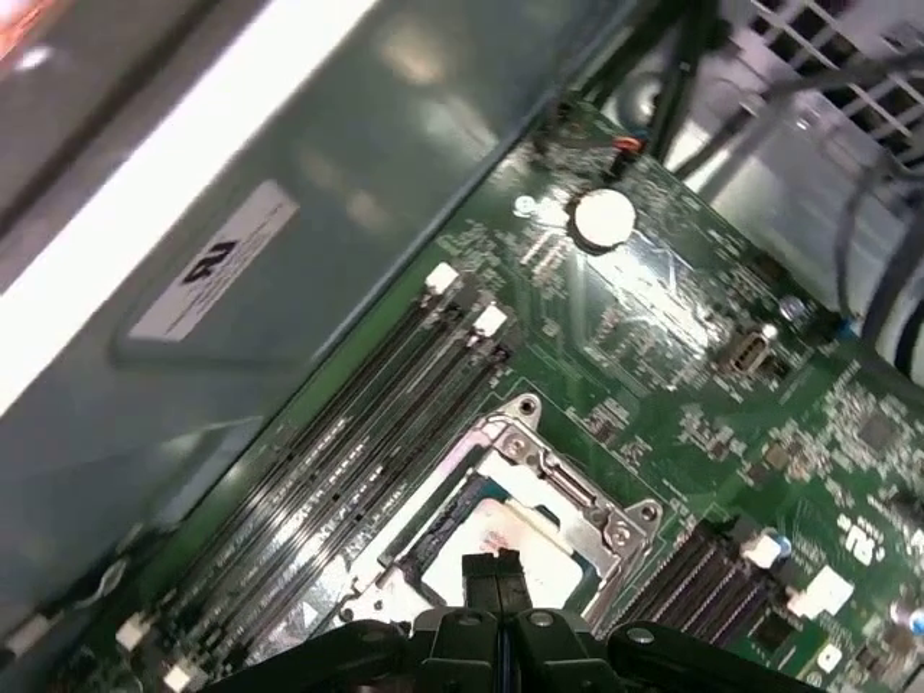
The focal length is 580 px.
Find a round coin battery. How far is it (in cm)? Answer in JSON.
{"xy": [602, 215], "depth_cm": 19.5}
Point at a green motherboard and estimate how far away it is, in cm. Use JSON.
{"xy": [679, 348], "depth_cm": 20.0}
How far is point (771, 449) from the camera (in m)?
0.197
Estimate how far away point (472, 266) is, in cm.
20.0
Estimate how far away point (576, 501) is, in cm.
19.3
